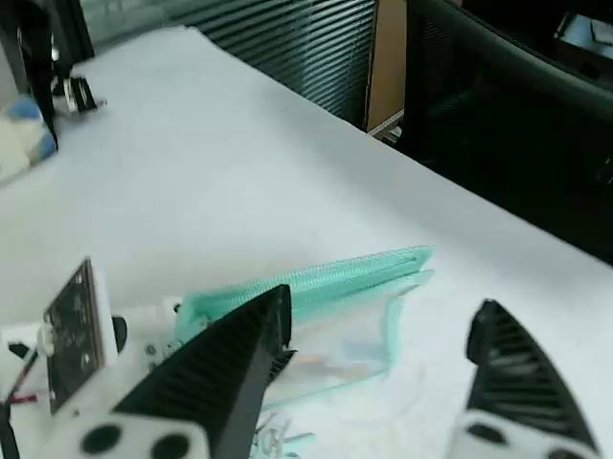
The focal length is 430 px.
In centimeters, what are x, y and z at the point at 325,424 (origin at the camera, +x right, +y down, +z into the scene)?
(0.8, 15.7, 35.0)

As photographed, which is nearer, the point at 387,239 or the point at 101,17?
the point at 387,239

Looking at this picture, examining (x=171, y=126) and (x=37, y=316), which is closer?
(x=37, y=316)

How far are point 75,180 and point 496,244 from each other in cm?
46.1

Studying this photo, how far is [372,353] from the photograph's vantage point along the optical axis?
390 millimetres

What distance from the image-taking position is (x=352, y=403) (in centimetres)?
36.3

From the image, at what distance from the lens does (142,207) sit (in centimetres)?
45.1

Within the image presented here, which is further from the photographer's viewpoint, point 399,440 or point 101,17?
point 101,17

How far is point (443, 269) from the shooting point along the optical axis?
0.454m

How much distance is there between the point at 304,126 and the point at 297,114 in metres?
0.025

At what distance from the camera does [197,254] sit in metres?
0.428

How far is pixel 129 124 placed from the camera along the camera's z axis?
51.5 cm

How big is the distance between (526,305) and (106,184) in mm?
454

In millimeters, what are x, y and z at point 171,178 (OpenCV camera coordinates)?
(-158, -57, 478)

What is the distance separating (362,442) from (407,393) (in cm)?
5.8

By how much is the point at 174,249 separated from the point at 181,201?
2.39 inches

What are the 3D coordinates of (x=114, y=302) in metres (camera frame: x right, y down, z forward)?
(-0.180, 0.065, 0.388)

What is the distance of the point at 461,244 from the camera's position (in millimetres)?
476

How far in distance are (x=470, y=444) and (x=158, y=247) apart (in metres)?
0.397

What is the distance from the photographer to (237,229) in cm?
45.1

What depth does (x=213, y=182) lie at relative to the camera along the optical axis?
0.483m
